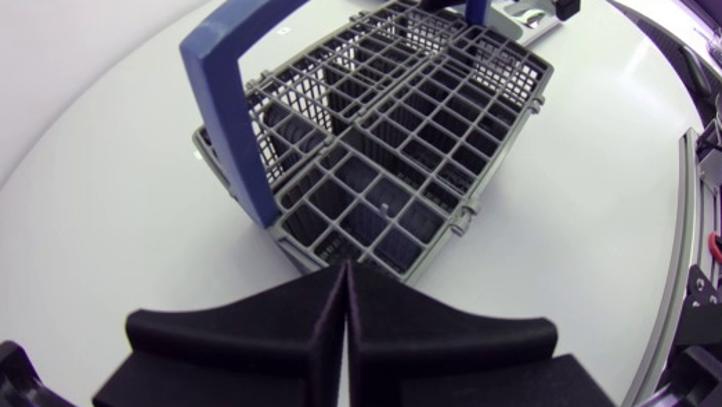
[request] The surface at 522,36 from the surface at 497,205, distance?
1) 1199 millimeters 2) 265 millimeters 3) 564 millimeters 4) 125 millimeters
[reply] 2)
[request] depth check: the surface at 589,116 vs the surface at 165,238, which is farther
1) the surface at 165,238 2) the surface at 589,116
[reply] 2)
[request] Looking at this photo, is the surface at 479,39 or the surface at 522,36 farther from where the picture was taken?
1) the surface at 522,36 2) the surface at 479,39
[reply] 1)
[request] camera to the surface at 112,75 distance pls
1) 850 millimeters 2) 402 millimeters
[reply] 2)
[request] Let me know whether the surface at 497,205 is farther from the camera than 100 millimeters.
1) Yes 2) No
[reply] 1)
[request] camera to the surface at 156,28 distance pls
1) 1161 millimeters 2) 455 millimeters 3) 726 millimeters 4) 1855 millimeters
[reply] 2)
